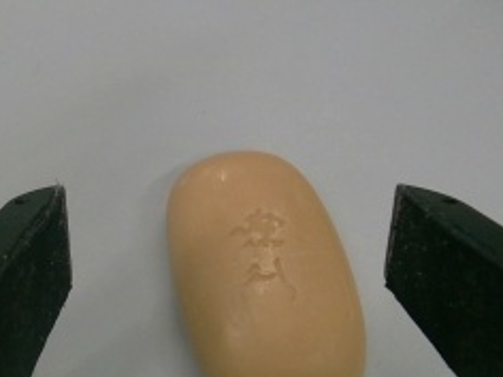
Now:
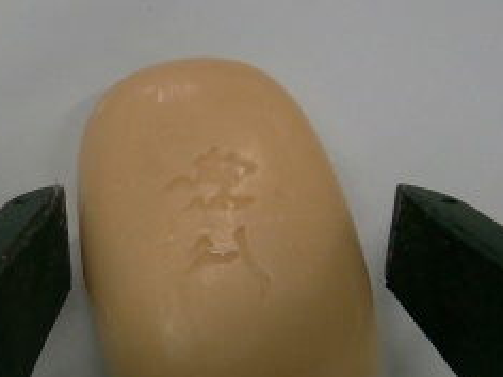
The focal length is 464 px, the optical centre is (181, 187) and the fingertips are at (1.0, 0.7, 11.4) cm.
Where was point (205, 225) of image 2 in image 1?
[255, 256]
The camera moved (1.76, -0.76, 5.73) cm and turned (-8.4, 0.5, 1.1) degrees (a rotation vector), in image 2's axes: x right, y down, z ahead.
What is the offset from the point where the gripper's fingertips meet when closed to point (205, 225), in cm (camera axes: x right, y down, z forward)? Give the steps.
Match in image 1: (255, 256)
Lens distortion: small
With the camera's turn undone = (255, 256) rotated by (8.4, -0.5, -1.1) degrees = (251, 186)
Shift in x = 251 - 205 = 46 px
Pixels from centre = 251 - 181 = 70 px
Depth = (focal length * move right - pixels from centre * move ahead) / shift = (464 * 1.76 - 70 * 5.73) / 46 = (816.64 - 401.1) / 46 = 415.54 / 46 = 9.0 cm
Right of the camera = (x - centre x) * depth / focal length = (205 - 181) * 9.0 / 464 = 0.5 cm
Down from the camera = (y - centre y) * depth / focal length = (225 - 187) * 9.0 / 464 = 0.7 cm
Offset = (right, down, depth) - fingertips = (0.5, 0.7, 9.0) - (1.0, 0.7, 11.4) = (-0.5, 0.0, -2.4) cm
Between the fingers? yes
